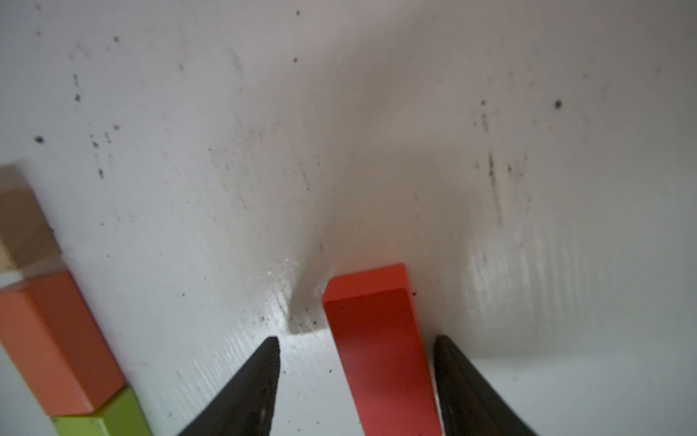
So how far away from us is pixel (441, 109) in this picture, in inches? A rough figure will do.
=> 3 in
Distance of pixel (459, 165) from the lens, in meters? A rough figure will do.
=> 0.08 m
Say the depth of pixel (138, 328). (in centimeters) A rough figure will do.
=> 11 cm
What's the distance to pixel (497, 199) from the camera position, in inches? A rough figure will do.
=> 3 in
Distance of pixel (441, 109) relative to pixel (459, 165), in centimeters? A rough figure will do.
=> 2 cm
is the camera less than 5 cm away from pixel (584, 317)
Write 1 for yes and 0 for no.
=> 0
